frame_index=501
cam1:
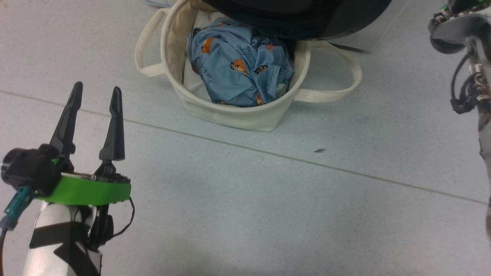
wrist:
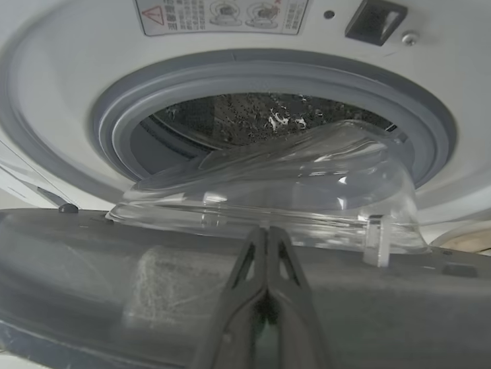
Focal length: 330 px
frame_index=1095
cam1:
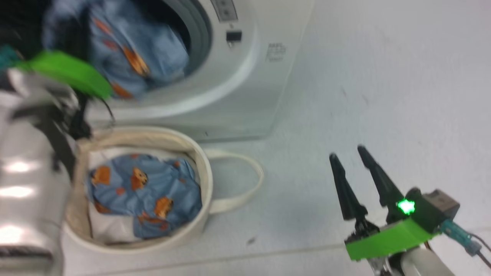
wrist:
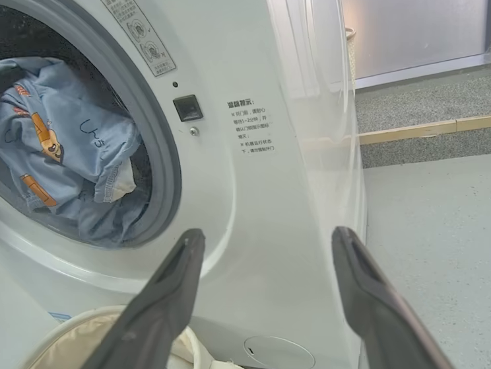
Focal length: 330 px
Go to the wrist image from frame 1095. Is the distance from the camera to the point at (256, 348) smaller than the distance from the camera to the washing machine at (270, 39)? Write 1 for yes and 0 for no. 0
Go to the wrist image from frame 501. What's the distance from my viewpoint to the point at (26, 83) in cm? 20.9
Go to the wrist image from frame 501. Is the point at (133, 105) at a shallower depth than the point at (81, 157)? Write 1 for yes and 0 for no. 1
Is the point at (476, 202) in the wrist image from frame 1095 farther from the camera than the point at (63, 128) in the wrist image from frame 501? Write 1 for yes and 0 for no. 1
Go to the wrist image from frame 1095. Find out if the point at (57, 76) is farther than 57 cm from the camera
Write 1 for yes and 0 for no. 0
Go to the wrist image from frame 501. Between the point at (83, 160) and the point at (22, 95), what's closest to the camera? point at (22, 95)
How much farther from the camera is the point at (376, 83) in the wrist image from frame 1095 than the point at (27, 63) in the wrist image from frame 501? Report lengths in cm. 75.2
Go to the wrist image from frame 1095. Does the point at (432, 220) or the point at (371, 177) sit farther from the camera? point at (371, 177)
